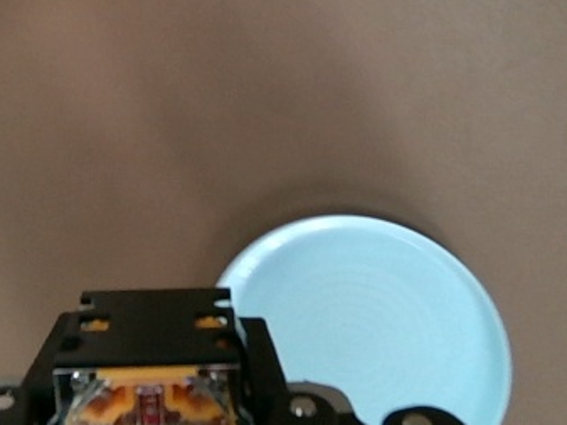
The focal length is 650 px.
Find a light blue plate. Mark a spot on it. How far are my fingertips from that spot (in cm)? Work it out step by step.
Where the fingertips would meet: at (168, 355), depth ≈ 16.4 cm
Light blue plate: at (377, 316), depth ≈ 40.1 cm
Ahead = object depth - fingertip depth = 40.1 - 16.4 = 23.7 cm
Right of the fingertips ≈ 11.4 cm
Down from the fingertips ≈ 6.3 cm
Distance = sqrt(ahead^2 + right^2 + down^2) = sqrt(23.7^2 + 11.4^2 + 6.3^2) = 27.0 cm
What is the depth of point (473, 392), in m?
0.39
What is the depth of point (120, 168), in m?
0.44
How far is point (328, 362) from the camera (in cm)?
41.3
